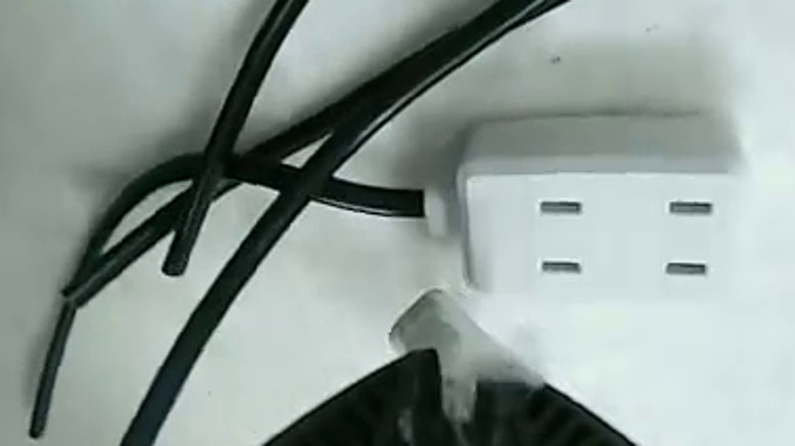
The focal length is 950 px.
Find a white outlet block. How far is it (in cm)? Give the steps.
Location: (598, 203)
Opposite edges: (455, 209), (737, 204)
Span in pixels = sqrt((737 - 455)**2 + (209 - 204)**2) = 282 px
Actual span ~ 4.8 cm
Depth = focal length * actual span / span in pixels = 950 * 4.8 / 282 = 16.2 cm
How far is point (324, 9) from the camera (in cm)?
16.7
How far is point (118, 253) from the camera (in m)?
0.190
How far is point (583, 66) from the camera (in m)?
0.170
